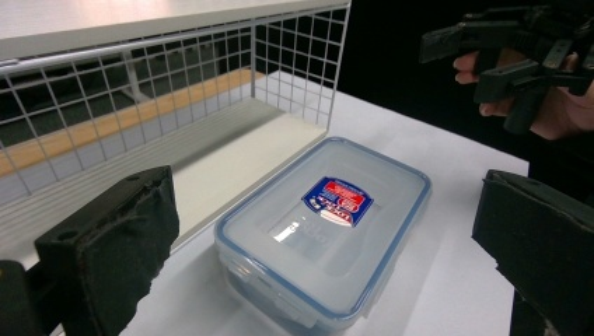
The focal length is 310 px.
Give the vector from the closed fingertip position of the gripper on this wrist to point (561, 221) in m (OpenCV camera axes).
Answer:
(0.046, 0.004, -0.050)

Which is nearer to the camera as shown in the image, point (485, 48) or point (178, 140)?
point (485, 48)

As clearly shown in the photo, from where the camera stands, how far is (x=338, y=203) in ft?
0.849

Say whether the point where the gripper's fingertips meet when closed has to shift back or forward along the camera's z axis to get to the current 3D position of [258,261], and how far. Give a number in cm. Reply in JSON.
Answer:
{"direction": "forward", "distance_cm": 9.6}

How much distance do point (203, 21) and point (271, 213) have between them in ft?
0.482

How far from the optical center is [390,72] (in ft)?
2.163

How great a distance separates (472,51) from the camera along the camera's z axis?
28.8 centimetres

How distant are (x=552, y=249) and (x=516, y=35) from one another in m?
0.276

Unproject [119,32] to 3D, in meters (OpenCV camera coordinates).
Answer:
(-0.096, -0.073, 0.163)

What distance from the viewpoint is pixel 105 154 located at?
0.385 m

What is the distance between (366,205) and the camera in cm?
26.2

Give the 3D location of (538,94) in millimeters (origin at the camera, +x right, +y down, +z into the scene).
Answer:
(229, -70, 286)

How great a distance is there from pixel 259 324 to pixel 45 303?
214 mm

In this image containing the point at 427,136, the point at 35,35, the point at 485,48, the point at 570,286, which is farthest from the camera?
the point at 427,136

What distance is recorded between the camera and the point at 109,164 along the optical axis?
355 mm

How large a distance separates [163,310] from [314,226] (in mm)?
139

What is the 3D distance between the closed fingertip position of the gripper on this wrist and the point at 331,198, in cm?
15.3

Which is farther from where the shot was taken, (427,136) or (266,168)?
(427,136)

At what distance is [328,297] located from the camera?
194 millimetres

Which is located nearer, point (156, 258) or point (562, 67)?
point (156, 258)

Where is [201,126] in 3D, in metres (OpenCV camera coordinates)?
(-0.138, -0.060, 0.438)

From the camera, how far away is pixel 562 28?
0.241m

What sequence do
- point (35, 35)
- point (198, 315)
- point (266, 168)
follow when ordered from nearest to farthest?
point (35, 35) → point (198, 315) → point (266, 168)

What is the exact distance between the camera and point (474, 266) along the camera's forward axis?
0.304 m

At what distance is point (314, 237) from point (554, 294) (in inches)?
6.80

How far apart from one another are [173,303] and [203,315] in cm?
2.9

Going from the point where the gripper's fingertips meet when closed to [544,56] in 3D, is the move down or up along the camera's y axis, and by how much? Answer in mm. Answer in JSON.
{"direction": "up", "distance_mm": 98}
